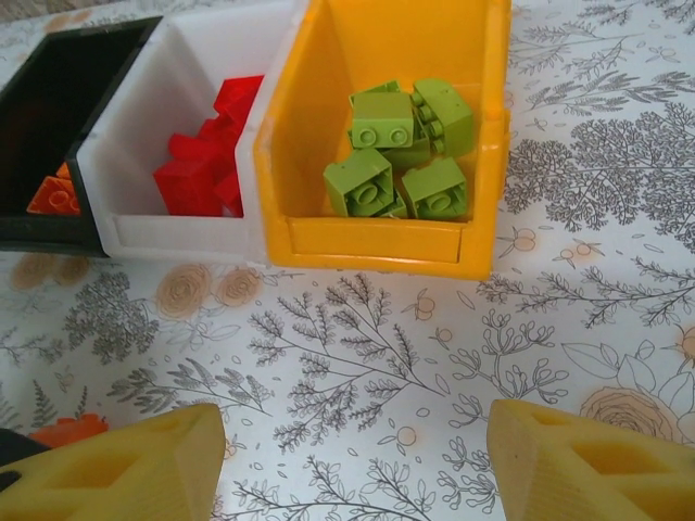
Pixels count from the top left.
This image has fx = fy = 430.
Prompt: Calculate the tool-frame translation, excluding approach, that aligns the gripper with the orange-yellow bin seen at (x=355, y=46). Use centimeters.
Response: 0.4 cm to the right and 8.2 cm up

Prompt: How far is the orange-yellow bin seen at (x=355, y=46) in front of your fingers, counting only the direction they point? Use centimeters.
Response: 25.5 cm

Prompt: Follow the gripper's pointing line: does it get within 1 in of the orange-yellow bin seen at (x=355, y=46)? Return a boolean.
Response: false

